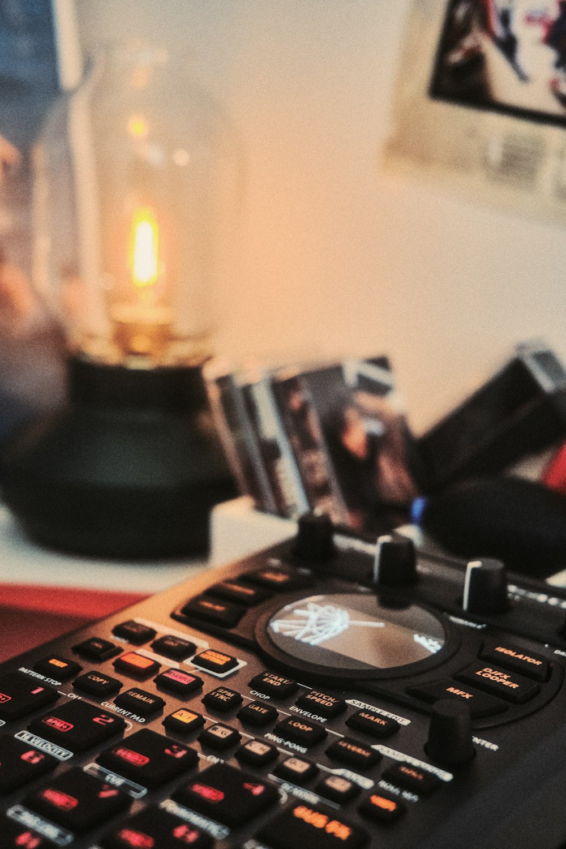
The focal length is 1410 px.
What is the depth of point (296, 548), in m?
0.466
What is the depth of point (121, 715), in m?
0.353
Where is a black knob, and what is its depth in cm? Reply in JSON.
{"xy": [450, 733], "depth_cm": 33.4}
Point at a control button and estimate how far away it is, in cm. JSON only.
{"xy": [77, 801], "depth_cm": 31.5}
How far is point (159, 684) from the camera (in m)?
0.368
